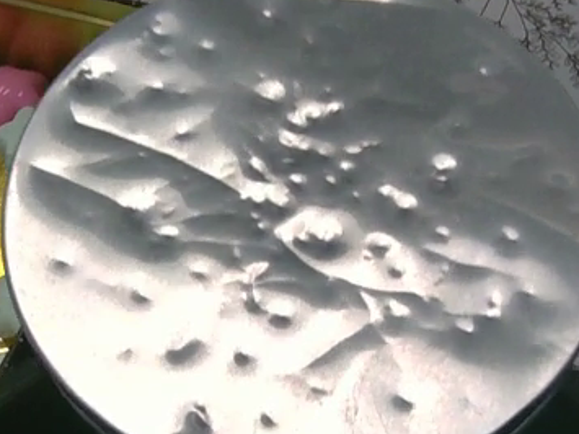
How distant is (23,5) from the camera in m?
0.192

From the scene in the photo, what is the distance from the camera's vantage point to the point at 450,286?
0.079 metres

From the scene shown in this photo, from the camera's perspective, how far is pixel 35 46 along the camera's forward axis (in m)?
0.208

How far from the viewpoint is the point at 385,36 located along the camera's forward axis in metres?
0.099

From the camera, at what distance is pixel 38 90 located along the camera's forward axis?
21.5 centimetres

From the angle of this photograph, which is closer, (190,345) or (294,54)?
(190,345)

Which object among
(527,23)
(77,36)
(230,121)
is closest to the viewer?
(230,121)

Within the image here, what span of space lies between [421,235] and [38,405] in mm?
73

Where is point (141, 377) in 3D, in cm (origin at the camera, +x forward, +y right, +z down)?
(7.4, -1.7, 1.9)

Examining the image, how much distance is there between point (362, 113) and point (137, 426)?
0.052m

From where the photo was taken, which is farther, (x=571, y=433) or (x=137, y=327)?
(x=571, y=433)

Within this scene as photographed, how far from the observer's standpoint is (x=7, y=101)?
209 mm

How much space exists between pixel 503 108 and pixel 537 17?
0.634 ft

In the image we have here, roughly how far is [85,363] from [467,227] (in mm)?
51

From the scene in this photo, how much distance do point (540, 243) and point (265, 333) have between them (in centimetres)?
3.7

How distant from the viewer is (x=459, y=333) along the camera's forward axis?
0.250 ft

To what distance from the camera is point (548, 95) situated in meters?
0.093

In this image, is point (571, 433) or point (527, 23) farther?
point (527, 23)

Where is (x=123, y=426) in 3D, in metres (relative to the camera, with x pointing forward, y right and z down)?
(0.071, -0.019, 0.024)

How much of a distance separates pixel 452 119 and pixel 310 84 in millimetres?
21

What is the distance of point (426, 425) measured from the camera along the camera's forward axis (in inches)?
2.79

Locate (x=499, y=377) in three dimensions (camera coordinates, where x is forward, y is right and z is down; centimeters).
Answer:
(7.3, 2.5, 1.9)

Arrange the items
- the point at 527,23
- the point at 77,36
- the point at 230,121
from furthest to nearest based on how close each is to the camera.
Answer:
the point at 527,23 → the point at 77,36 → the point at 230,121
